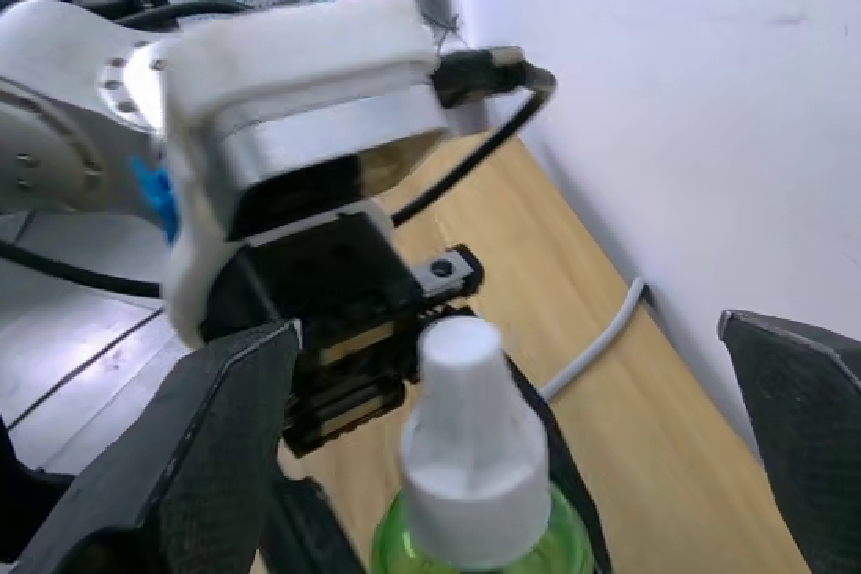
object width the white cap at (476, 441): 25 mm
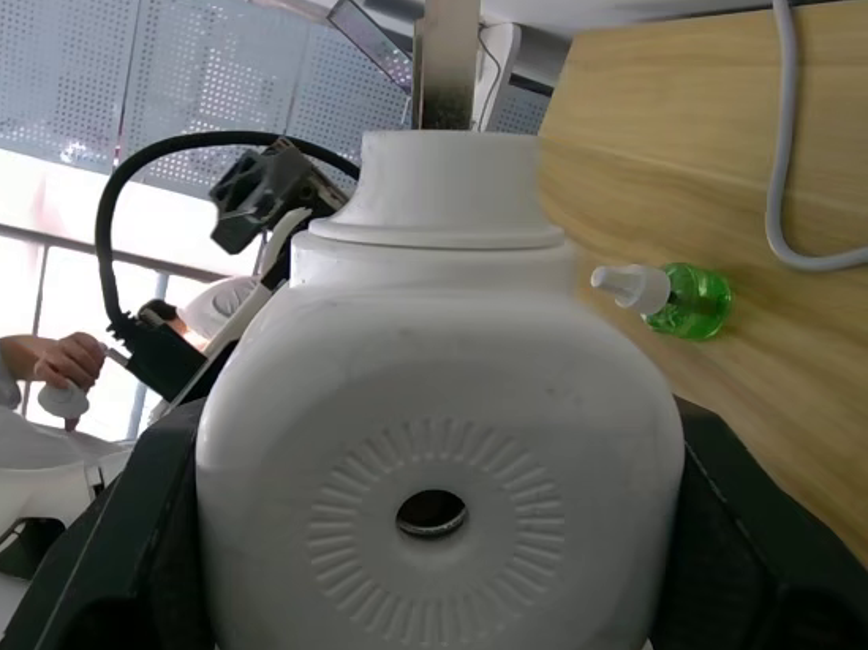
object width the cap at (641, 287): 25 mm
